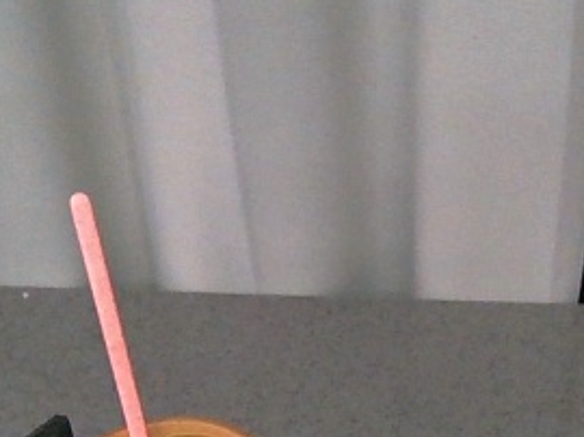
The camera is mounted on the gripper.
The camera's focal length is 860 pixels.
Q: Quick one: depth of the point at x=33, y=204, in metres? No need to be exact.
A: About 0.64 metres
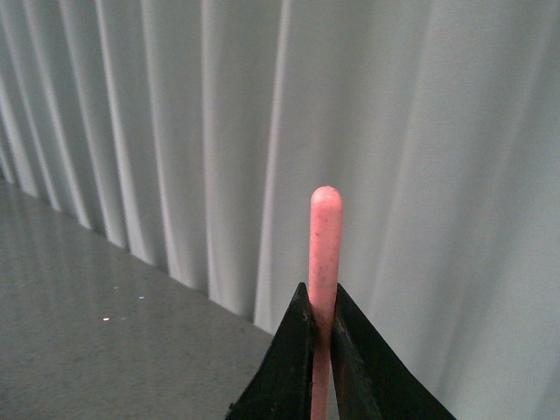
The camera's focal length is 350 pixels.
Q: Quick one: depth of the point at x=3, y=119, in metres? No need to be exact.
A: About 1.06 metres
